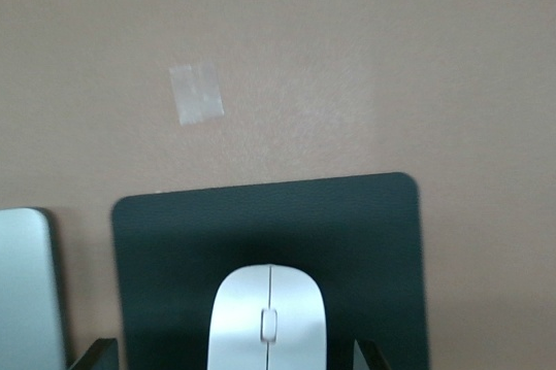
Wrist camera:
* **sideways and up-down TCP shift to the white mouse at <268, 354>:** right 1.3 centimeters; down 1.4 centimeters
